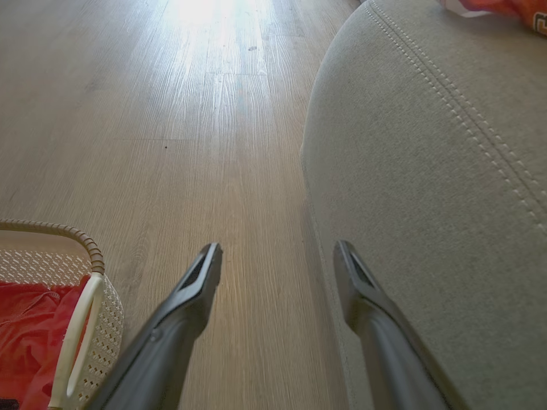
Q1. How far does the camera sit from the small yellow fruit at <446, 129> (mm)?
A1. I'd need a view that shows the small yellow fruit, and this one doesn't.

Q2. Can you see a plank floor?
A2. yes

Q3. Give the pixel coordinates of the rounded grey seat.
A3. <481, 199>

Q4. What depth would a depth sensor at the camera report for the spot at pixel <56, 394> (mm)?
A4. The distance between the camera and the spot at pixel <56, 394> comes out to 203 mm.

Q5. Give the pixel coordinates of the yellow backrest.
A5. I don't see a yellow backrest.

